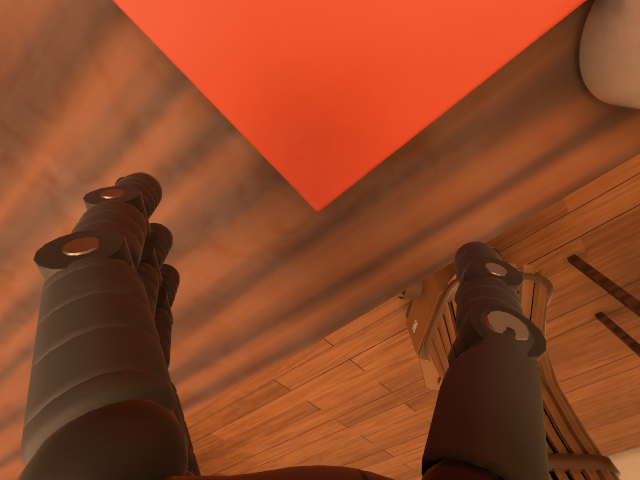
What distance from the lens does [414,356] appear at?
1.446m

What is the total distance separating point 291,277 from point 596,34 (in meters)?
0.238

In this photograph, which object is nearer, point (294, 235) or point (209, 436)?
point (294, 235)

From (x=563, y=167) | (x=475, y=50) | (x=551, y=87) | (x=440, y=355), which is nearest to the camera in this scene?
(x=475, y=50)

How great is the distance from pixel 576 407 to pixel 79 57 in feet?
8.233

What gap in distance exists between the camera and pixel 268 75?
14.4 centimetres

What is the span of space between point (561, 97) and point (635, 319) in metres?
1.799

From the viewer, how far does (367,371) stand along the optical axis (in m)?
1.505

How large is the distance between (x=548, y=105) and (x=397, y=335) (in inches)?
52.08

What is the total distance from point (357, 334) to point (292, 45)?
134.9 cm

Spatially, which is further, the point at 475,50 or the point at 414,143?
the point at 414,143

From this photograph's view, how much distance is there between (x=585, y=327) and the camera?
53.15 inches

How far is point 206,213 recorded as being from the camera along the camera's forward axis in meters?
0.214

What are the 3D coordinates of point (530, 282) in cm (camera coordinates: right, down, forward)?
(62.3, 12.6, 85.1)

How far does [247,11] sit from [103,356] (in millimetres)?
150

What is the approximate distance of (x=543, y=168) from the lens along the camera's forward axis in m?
0.199

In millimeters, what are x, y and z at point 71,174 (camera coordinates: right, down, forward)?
(-171, -45, 198)

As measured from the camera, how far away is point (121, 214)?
0.085m

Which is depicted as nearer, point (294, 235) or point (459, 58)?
point (459, 58)

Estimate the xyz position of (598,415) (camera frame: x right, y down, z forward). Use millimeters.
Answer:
(1694, 1067, 1749)

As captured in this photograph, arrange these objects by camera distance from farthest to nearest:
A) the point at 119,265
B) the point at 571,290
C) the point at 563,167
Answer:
the point at 571,290, the point at 563,167, the point at 119,265

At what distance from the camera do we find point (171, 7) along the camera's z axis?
130 millimetres

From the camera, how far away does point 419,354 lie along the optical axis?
1056 millimetres
